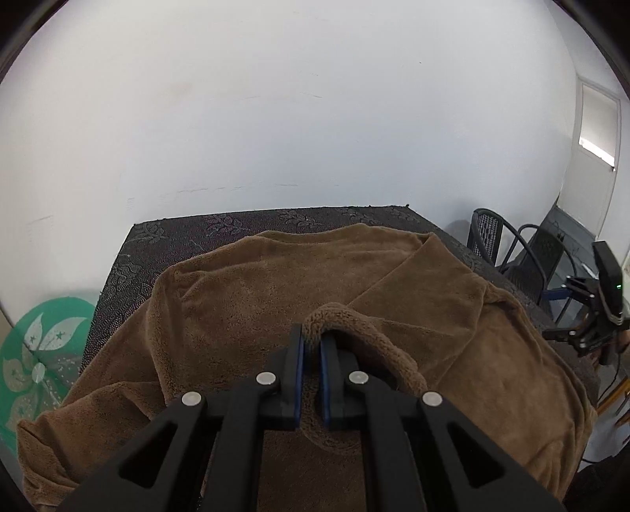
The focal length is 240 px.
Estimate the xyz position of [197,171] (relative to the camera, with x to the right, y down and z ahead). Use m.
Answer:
(-0.236, -0.200, 0.430)

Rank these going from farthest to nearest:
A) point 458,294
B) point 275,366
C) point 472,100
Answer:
point 472,100
point 458,294
point 275,366

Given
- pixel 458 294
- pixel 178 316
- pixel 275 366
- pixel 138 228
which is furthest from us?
pixel 138 228

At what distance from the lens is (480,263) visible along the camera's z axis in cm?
45.6

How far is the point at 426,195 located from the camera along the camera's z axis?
0.71m

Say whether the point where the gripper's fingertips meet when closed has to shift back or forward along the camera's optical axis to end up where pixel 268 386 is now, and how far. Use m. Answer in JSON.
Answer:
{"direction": "back", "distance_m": 0.057}

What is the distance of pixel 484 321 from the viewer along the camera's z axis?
280 mm

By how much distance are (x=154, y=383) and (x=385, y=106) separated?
2.235 ft

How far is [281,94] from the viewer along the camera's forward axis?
397mm

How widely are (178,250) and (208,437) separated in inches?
14.58

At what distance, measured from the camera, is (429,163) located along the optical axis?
639 mm

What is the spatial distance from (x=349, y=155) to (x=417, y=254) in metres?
0.32

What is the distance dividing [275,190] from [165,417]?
1.728ft

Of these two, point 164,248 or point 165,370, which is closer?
point 165,370

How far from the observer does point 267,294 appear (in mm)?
284

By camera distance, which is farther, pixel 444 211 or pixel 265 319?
pixel 444 211

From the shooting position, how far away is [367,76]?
1.380 feet

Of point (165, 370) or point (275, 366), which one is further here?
point (165, 370)

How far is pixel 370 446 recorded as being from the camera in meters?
0.05

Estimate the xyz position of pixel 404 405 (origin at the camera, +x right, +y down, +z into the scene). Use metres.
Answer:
(0.031, 0.045, 0.066)

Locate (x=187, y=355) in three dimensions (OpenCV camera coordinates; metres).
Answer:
(-0.114, 0.079, 0.191)

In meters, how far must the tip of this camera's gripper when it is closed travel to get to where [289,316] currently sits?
0.13

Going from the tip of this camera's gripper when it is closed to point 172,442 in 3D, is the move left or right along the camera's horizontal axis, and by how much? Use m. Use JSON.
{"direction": "left", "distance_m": 0.038}

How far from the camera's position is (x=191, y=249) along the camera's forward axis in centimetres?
36.9

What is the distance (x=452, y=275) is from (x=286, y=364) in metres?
0.34

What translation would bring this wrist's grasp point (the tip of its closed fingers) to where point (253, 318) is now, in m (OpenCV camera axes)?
(-0.061, 0.018, 0.119)

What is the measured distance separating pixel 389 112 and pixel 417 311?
508 mm
